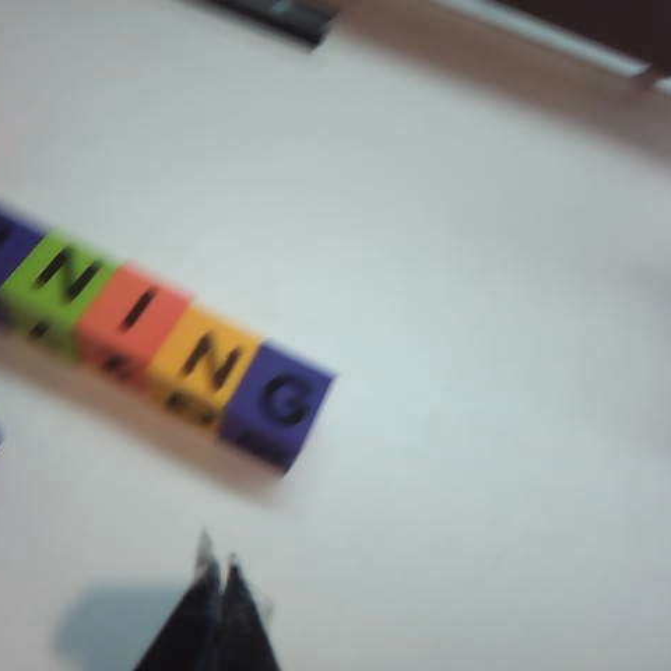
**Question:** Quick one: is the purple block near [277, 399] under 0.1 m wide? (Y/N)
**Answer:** Y.

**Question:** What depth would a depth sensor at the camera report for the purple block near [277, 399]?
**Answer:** 0.374 m.

